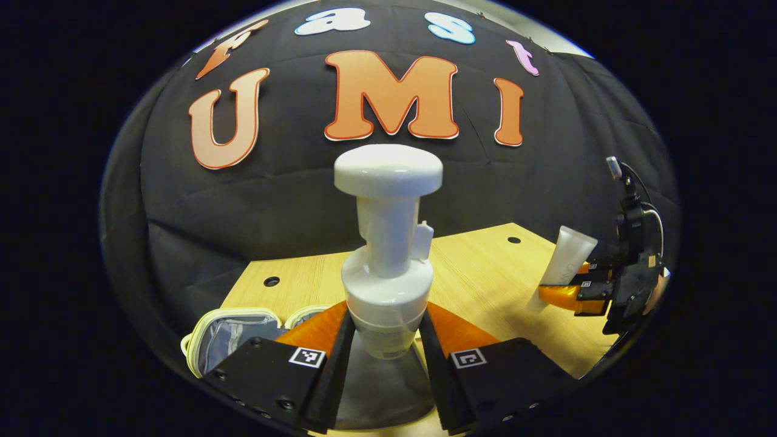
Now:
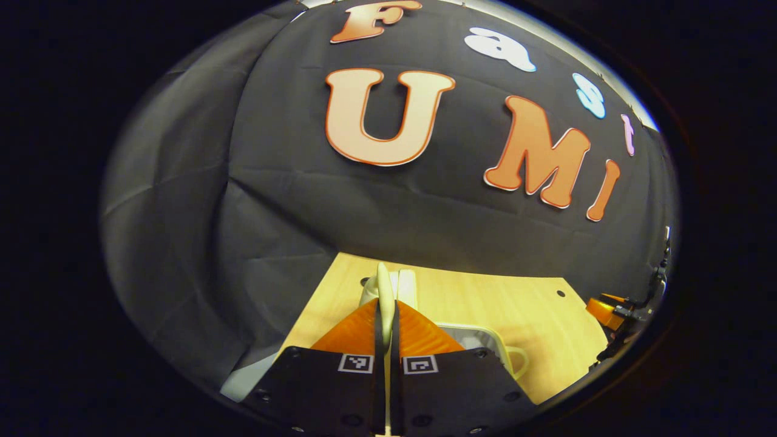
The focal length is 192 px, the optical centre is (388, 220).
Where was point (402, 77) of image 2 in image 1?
[231, 86]
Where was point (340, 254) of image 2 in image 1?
[251, 262]
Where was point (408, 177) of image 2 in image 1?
[259, 166]
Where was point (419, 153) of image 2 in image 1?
[254, 141]
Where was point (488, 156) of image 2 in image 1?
[325, 115]
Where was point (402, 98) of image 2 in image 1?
[234, 102]
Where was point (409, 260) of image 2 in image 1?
[312, 250]
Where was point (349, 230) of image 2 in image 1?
[241, 235]
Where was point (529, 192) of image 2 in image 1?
[390, 132]
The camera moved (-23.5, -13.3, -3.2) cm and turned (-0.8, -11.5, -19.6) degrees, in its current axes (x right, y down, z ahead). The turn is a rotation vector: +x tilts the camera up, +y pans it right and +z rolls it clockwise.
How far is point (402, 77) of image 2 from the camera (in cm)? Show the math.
Match in image 1: (231, 86)
Lens distortion: too large to triangulate
Estimated depth ~ 33.6 cm
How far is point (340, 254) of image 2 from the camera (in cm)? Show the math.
Match in image 1: (251, 262)
Lens distortion: too large to triangulate
Estimated depth ~ 66.5 cm
